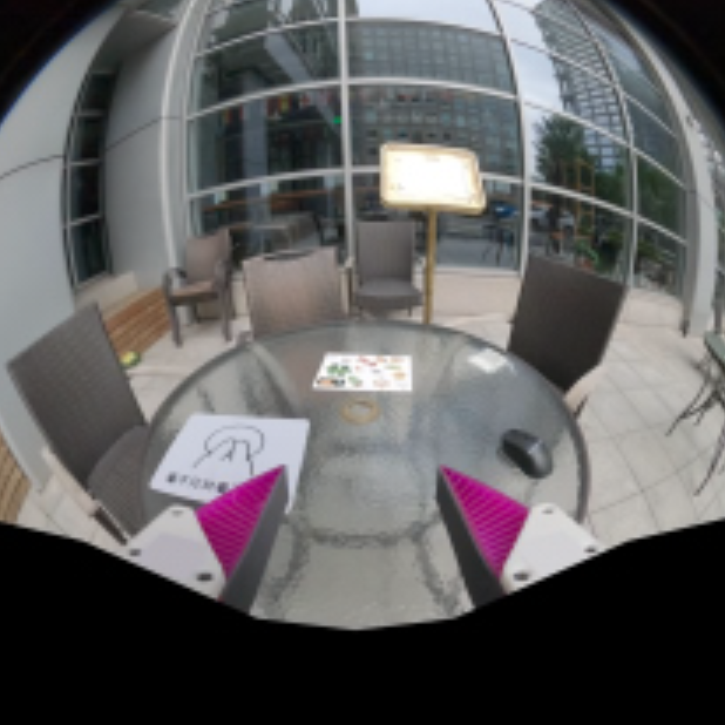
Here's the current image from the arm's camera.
distance from camera to the spot at pixel 568,149?
=> Approximately 208.4 centimetres.
I want the one farther from the camera, the spot at pixel 360,156 or the spot at pixel 121,367.
=> The spot at pixel 360,156.
What's the distance from my viewpoint to the spot at pixel 216,554?
=> Approximately 7.5 centimetres.
Is it the case that the spot at pixel 596,297 lies farther from the camera than the spot at pixel 385,117? (Y/N)
=> N.
Find the distance between the spot at pixel 427,515 and the camera.
=> Approximately 39.3 centimetres.
I'd like to know the distance between the spot at pixel 216,554 and the spot at pixel 596,297.
=> Approximately 136.0 centimetres.
